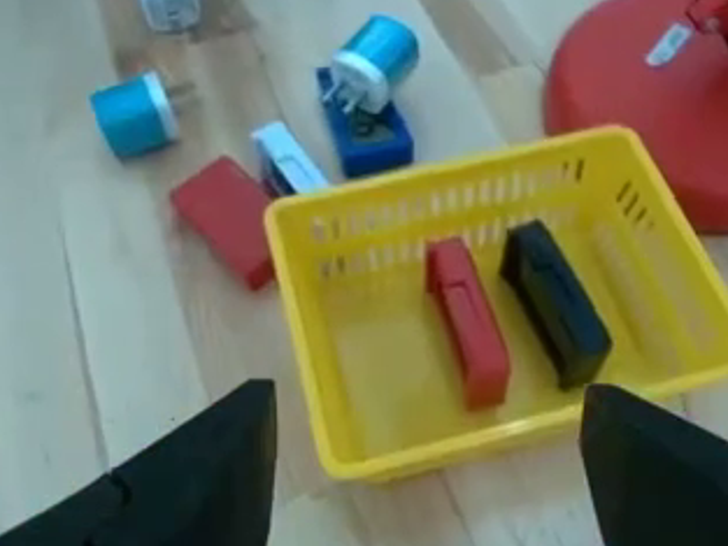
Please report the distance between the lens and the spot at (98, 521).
0.065m
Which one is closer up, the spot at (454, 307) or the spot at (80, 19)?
The spot at (454, 307)
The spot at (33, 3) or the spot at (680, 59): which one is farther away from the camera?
The spot at (33, 3)
